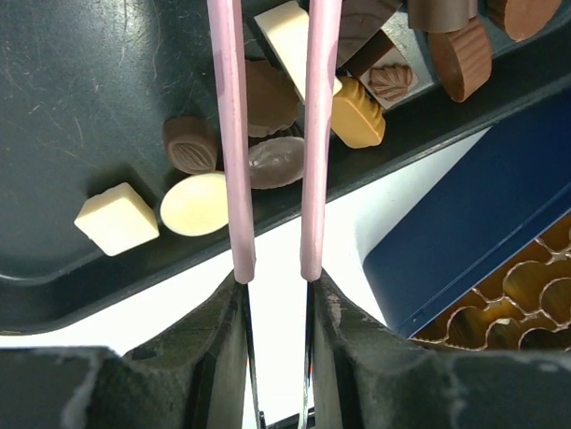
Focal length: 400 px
Is point (243, 293) out past 7.7 cm from the camera? Return JSON.
Answer: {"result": true}
So how far away from us is point (111, 91) in this picture? Measure in centimeters. No need to be exact. Return JSON.
Answer: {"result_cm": 16}
How far does point (477, 197) sit from point (243, 293)? Measure in centimeters. No need to be exact. Return JSON.
Answer: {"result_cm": 14}
Distance between point (267, 238) and point (544, 48) please
Measure in centimeters. No need to be exact. Return JSON.
Answer: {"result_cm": 16}
the depth at point (477, 197)? Measure in centimeters. No need to be exact. Return JSON.
Answer: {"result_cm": 20}
Could you figure out which of point (312, 264) and point (521, 78) is farther away? Return JSON.
Answer: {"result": "point (521, 78)"}
